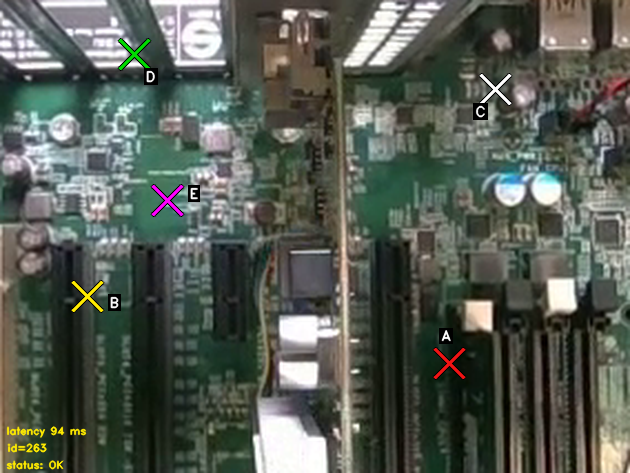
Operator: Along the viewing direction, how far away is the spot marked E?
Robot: 22.8 cm
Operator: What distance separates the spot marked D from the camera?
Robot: 20.3 cm
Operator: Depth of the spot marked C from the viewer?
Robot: 23.4 cm
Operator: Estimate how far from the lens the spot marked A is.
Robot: 23.3 cm
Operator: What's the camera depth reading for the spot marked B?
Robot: 22.1 cm
